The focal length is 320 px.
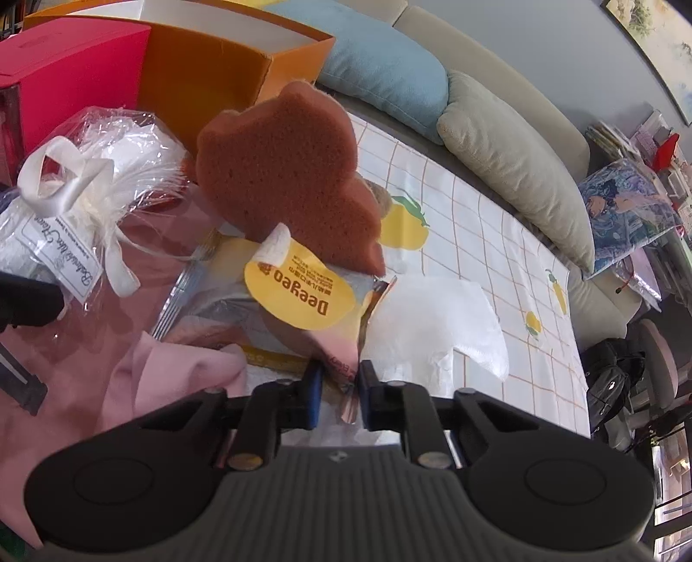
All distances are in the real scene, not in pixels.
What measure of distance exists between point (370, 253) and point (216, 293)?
0.09 metres

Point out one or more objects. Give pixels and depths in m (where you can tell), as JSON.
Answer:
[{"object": "brown bear-shaped sponge", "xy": [286, 173], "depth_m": 0.141}, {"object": "white plastic sheet", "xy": [437, 324], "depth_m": 0.193}, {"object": "checked bedspread", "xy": [489, 225], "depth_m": 0.431}, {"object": "silver snack packet", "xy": [277, 311], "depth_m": 0.129}, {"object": "pink cloth", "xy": [143, 385]}]

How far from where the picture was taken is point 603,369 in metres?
0.59

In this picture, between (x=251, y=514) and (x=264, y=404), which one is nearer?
(x=251, y=514)

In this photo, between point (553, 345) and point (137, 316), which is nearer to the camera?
point (137, 316)

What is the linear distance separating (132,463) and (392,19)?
1.31m

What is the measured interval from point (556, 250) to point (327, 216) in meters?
0.60

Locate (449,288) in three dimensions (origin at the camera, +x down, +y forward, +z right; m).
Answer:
(-0.002, 0.227, 0.078)

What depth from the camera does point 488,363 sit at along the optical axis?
0.20m

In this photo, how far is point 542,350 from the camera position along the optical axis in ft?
1.06

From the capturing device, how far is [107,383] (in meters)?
0.13

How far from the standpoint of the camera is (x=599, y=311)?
0.66 meters

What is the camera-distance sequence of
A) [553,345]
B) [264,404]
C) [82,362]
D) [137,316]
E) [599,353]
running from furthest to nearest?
1. [599,353]
2. [553,345]
3. [137,316]
4. [82,362]
5. [264,404]

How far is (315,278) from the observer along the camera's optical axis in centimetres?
15.4

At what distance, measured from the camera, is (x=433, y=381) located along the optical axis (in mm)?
175

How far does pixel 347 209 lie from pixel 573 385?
373 mm

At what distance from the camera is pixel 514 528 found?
0.04m

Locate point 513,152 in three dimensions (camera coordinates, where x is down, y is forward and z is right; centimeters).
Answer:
(-24.4, 47.4, 30.1)
